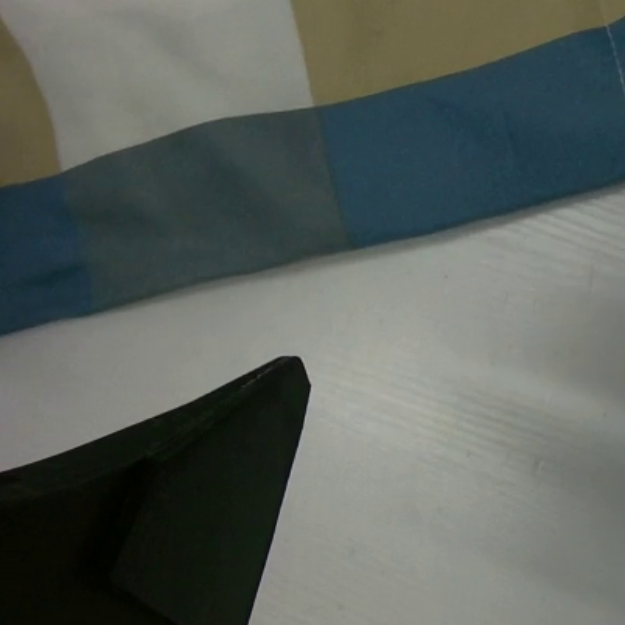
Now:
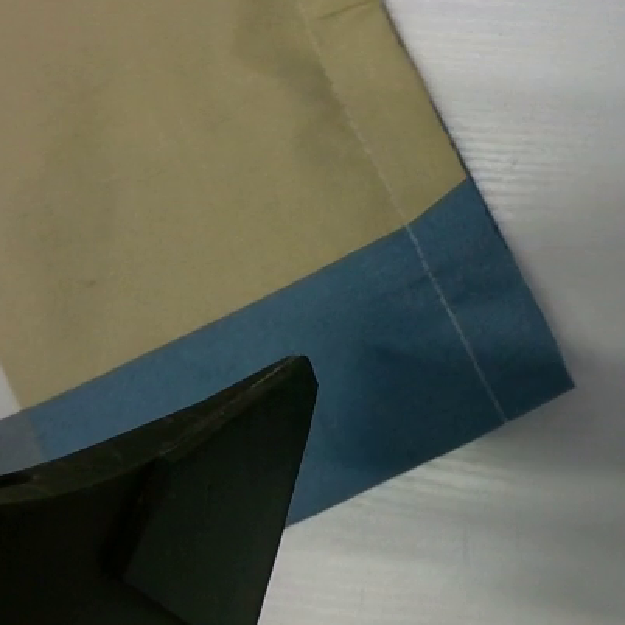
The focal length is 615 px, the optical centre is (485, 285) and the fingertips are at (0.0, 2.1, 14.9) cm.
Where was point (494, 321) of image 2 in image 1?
out of view
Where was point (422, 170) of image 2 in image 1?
out of view
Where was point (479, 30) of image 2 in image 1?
out of view
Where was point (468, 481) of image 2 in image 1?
[605, 226]
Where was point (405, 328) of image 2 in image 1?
[590, 93]
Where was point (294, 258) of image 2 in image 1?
[523, 35]
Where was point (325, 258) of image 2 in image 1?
[546, 38]
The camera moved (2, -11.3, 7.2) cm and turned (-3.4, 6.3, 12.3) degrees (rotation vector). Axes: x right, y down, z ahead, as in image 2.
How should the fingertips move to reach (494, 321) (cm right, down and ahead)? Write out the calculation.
Match in image 1: out of view, so can't triangulate
Depth by eye ≈ 18.1 cm
Right of the camera = (x - centre x) × depth / focal length = (494 - 485) × 18.1 / 615 = 0.3 cm
Down from the camera = (y - centre y) × depth / focal length = (321 - 285) × 18.1 / 615 = 1.1 cm
From the fingertips = (right, down, depth) - fingertips = (0.3, 1.1, 18.1) - (0.0, 2.1, 14.9) = (0.3, -1.0, 3.2) cm
Between the fingers? no
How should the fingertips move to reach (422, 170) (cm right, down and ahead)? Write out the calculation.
Match in image 1: out of view, so can't triangulate
Depth by eye ≈ 17.9 cm
Right of the camera = (x - centre x) × depth / focal length = (422 - 485) × 17.9 / 615 = -1.8 cm
Down from the camera = (y - centre y) × depth / focal length = (170 - 285) × 17.9 / 615 = -3.3 cm
From the fingertips = (right, down, depth) - fingertips = (-1.8, -3.3, 17.9) - (0.0, 2.1, 14.9) = (-1.8, -5.4, 3.0) cm
Between the fingers? no
